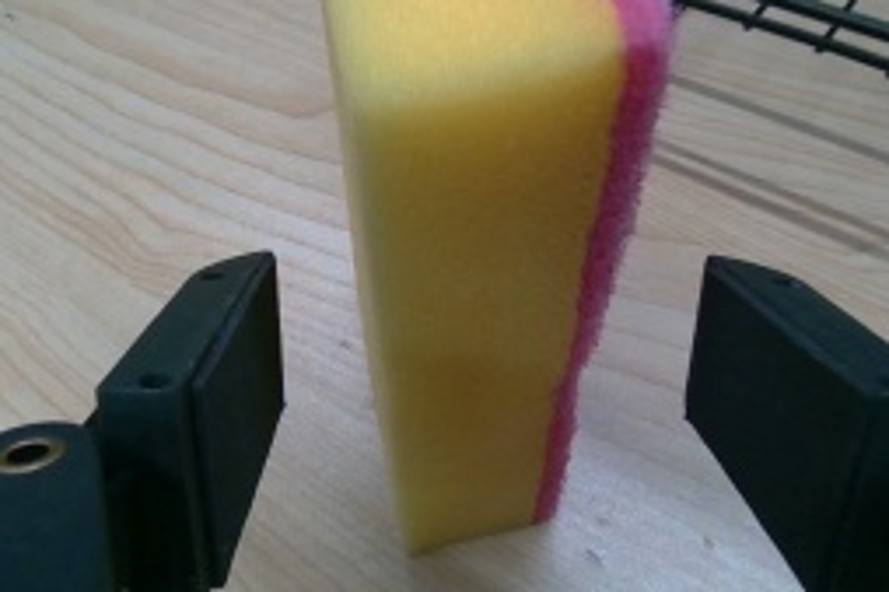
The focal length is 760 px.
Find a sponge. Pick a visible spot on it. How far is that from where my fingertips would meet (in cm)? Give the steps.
Where the fingertips would meet: pixel (486, 327), depth ≈ 11.2 cm
Sponge: pixel (495, 19), depth ≈ 6.9 cm
Ahead = object depth - fingertip depth = 6.9 - 11.2 = -4.3 cm
Right of the fingertips ≈ -0.3 cm
Down from the fingertips ≈ -3.0 cm
Total distance = √(ahead² + right² + down²) = √((-4.3)² + (-0.3)² + (-3.0)²) = 5.3 cm
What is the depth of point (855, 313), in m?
0.178
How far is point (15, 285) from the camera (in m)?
0.194
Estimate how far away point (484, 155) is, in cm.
7.0
